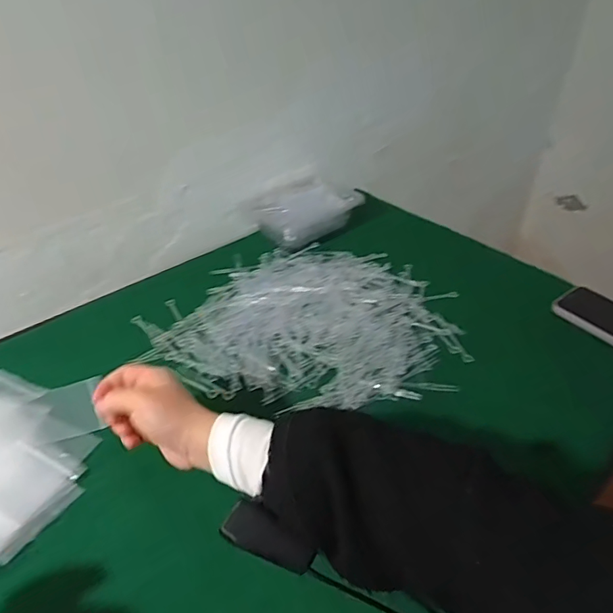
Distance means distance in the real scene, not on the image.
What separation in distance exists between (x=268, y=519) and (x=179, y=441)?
0.097 m

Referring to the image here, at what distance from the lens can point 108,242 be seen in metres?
0.681

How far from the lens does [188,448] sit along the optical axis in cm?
39.2

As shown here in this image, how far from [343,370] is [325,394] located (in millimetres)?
41

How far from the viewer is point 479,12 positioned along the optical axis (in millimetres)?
1458

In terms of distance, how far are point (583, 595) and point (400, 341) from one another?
0.351m

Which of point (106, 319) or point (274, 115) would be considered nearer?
point (106, 319)

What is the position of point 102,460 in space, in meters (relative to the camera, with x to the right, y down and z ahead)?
(-0.204, 0.154, 0.480)

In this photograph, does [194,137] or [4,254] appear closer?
[4,254]

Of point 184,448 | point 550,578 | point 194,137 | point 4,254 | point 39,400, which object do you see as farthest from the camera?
point 194,137

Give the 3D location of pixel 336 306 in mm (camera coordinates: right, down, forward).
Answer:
(41, 0, 654)

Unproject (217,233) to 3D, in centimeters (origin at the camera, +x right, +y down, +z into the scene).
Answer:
(-14.7, -12.0, 79.4)

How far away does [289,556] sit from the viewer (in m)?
0.353

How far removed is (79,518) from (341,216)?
22.31 inches

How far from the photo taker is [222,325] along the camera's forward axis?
2.050 feet

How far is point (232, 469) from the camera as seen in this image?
383 millimetres

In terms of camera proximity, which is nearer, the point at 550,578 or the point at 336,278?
the point at 550,578

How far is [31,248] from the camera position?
64.1cm

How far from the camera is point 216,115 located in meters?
0.788

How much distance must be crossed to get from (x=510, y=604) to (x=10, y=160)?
76.2 centimetres

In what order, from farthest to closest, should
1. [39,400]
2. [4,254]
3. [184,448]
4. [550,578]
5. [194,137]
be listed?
[194,137], [4,254], [39,400], [184,448], [550,578]

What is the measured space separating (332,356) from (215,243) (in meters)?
0.316

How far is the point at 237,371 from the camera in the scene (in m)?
0.570
